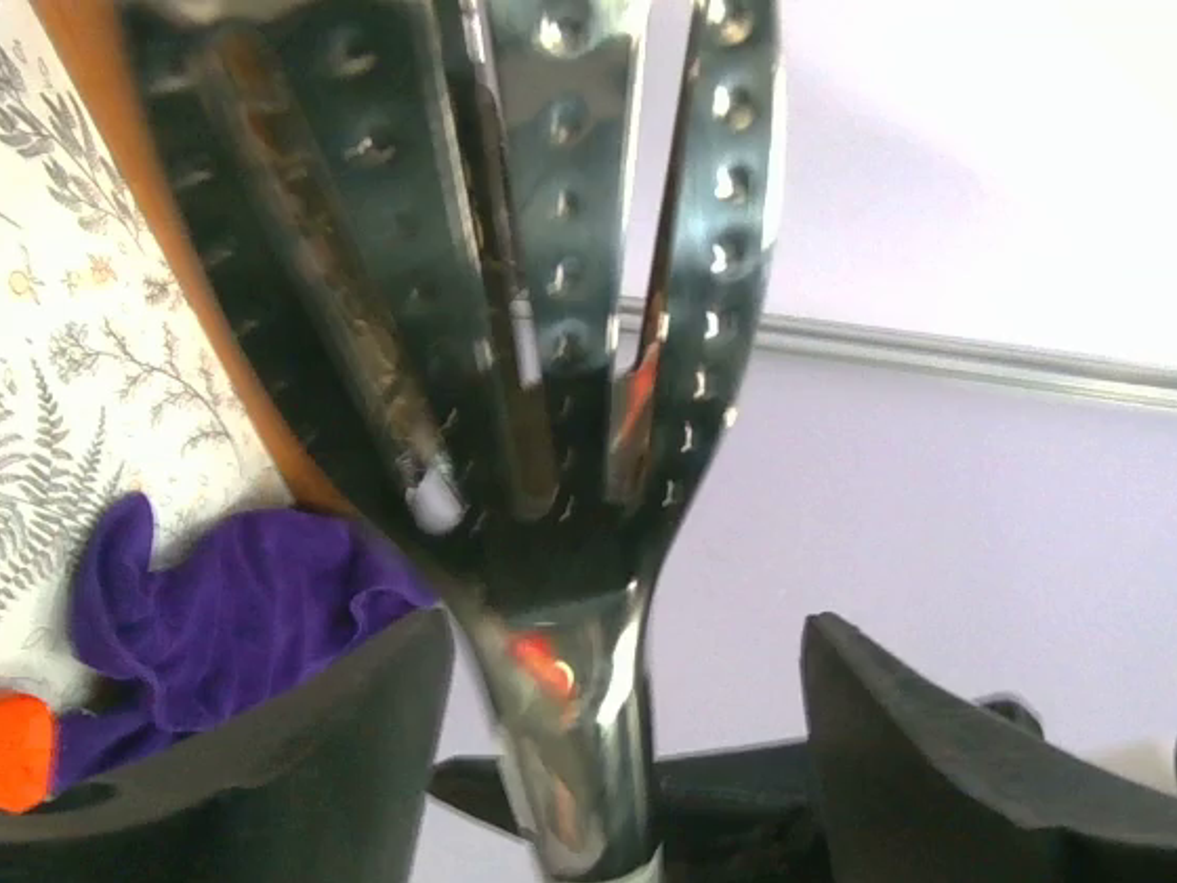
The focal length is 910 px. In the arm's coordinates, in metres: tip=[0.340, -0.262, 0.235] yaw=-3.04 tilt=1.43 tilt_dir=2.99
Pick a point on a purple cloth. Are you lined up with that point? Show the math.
Purple cloth: at (217, 629)
Spot straight below the gripper: (626, 628)
Gap right in the image ≈ 0.057 m (measured in the arm's xy plane; from this camera angle, the point appears left of the landing spot)
Gap up in the image ≈ -0.267 m
Image right, in the arm's axes = (cos(yaw), sin(yaw)) = (cos(-3.04), sin(-3.04)) = (-0.995, -0.101)
Image up, in the arm's axes = (-sin(yaw), cos(yaw)) = (0.101, -0.995)
Move = gap right · image right + gap up · image up = 0.057 · (-0.995, -0.101) + (-0.267) · (0.101, -0.995) = (-0.084, 0.260) m
Target = tip + move = (0.340, -0.262) + (-0.084, 0.260) = (0.256, -0.002) m
Length of the move = √((-0.084)² + 0.260²) = 0.273 m
Lined up (within 0.02 m)? 0.273 ≥ 0.02, so no
